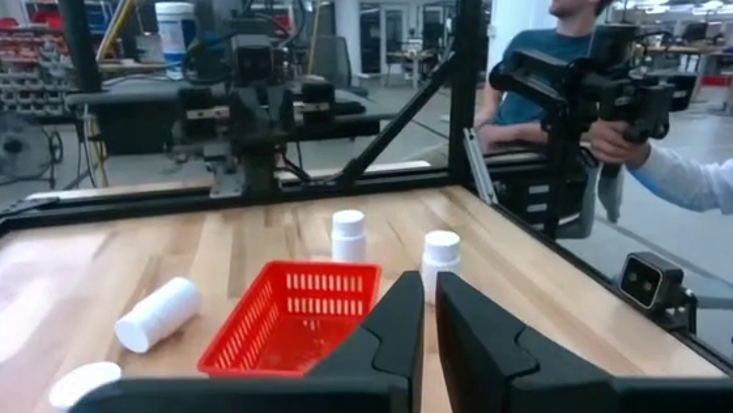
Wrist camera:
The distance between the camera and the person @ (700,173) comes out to 24.4 in.
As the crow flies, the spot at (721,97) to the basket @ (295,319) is 196.9 in.
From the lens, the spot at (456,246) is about 17.0 in away.
